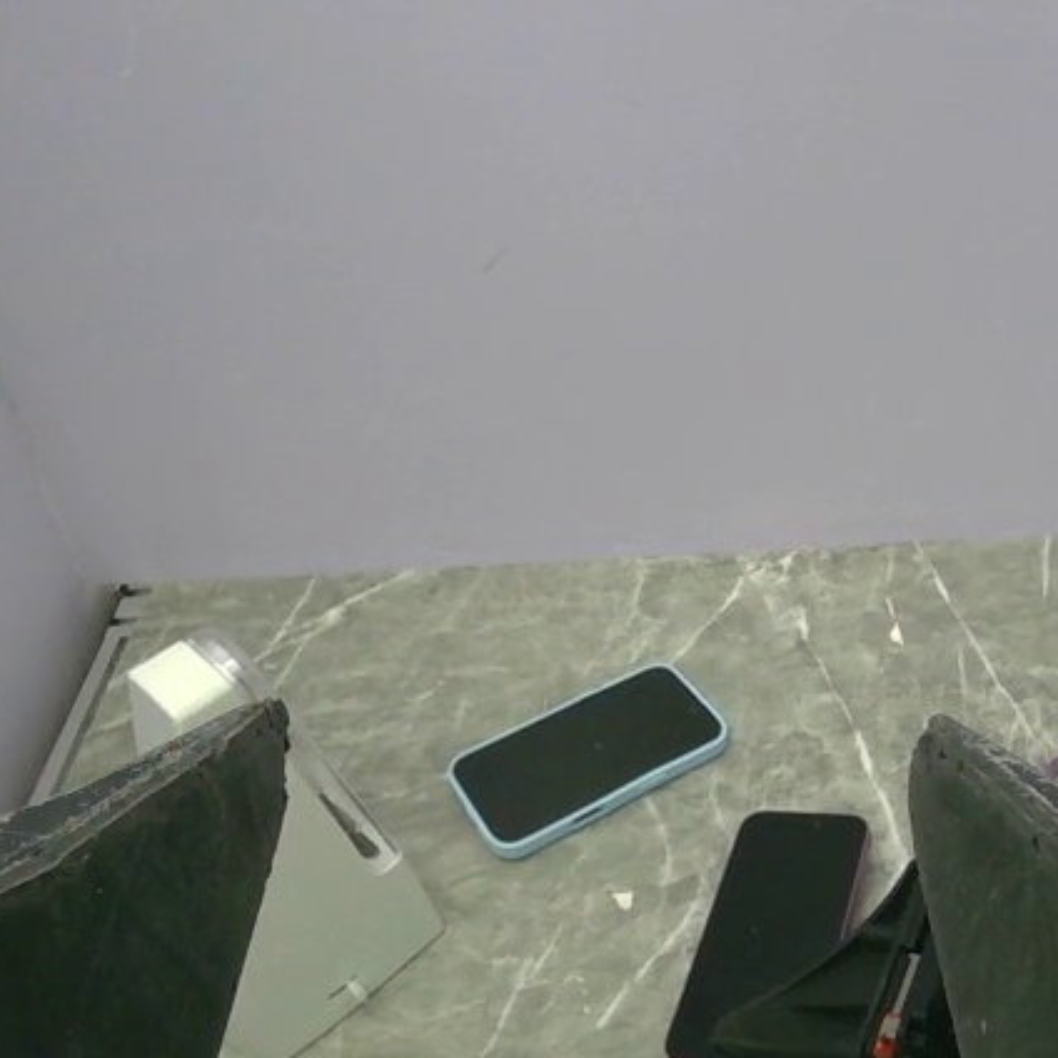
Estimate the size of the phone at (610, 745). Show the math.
True size ≈ 14.9 cm
Edges: (470, 816), (702, 700)
Size in the image = √((702 - 470)² + (816 - 700)²) = 259 px
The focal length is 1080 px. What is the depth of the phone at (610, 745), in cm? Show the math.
Distance from the camera = focal length · true size / size in the image = 1080 · 14.9 / 259 = 62.1 cm
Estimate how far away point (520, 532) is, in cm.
74.5
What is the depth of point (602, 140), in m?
0.576
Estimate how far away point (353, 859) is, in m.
0.477
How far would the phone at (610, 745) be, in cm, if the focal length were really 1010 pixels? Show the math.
Distance from the camera = focal length · true size / size in the image = 1010 · 14.9 / 259 = 58.1 cm
